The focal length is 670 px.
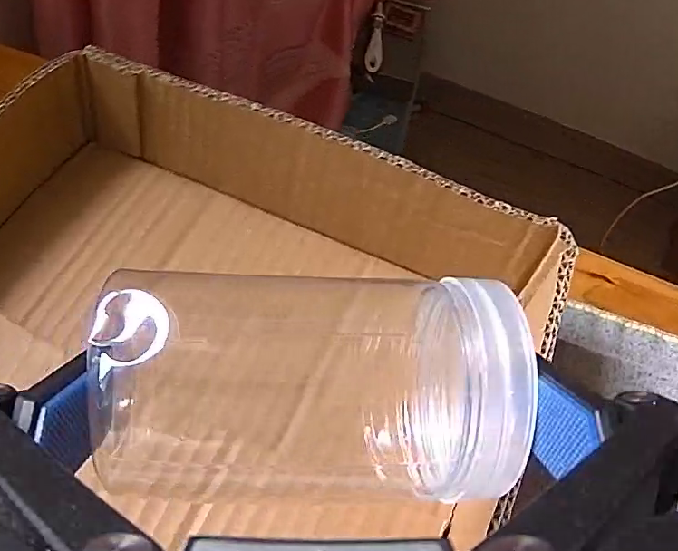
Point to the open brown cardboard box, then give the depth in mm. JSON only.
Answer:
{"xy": [197, 141], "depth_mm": 322}

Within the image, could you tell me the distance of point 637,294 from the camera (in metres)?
0.367

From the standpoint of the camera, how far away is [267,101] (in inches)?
34.40

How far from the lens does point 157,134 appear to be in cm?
32.8

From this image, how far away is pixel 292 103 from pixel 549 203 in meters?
0.536

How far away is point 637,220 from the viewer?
1196mm

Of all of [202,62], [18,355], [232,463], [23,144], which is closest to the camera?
[232,463]

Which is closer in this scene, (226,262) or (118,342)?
(118,342)

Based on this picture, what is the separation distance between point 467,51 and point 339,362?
117.3 centimetres

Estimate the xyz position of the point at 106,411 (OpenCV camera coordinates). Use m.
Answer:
(-0.040, 0.024, 0.110)

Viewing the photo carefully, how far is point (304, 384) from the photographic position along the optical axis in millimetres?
114

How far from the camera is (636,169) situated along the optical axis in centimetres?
122.7

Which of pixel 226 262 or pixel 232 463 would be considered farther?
pixel 226 262

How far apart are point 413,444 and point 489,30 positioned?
1.151m

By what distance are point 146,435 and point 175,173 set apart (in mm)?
254

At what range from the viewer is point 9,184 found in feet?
0.980

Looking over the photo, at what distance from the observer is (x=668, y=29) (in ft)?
3.328

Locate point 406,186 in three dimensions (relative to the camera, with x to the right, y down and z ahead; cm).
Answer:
(3.0, -3.9, 29.6)
